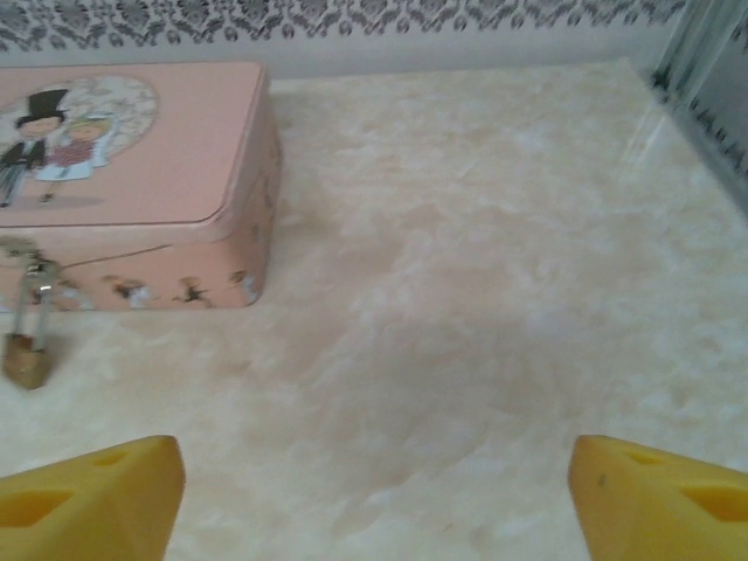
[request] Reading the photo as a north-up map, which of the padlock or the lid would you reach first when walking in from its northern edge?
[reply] the lid
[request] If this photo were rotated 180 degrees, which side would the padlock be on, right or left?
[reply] right
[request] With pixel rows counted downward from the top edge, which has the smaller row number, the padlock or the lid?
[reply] the lid
